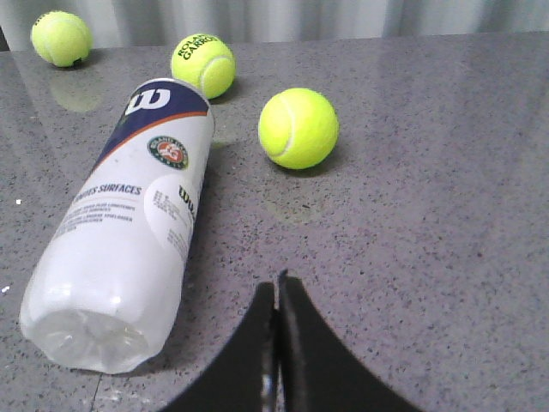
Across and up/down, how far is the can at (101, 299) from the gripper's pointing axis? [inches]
left: 3.2 inches; down: 1.6 inches
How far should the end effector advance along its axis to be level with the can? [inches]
2.6 inches
